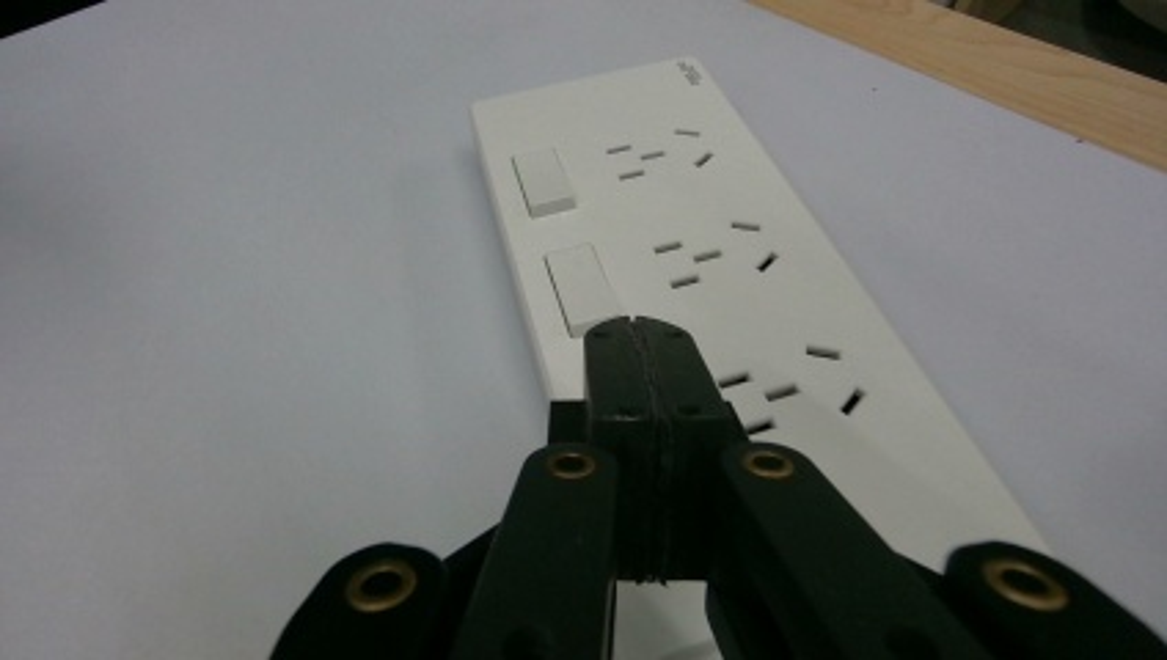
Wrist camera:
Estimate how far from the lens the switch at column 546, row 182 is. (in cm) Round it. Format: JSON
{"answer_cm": 18}
